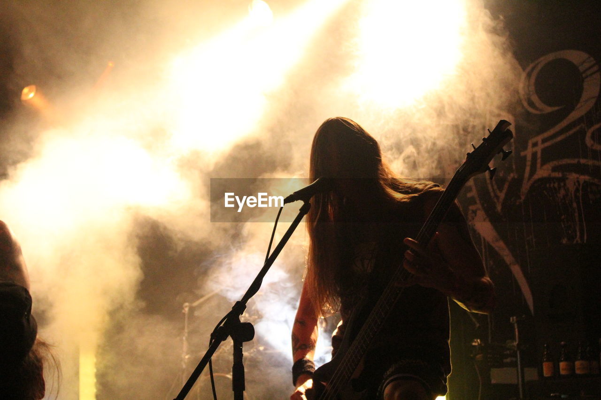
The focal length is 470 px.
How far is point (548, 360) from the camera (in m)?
3.32
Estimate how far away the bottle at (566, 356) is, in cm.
318.9
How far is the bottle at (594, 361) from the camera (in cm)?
317.0
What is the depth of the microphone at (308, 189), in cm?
161.0
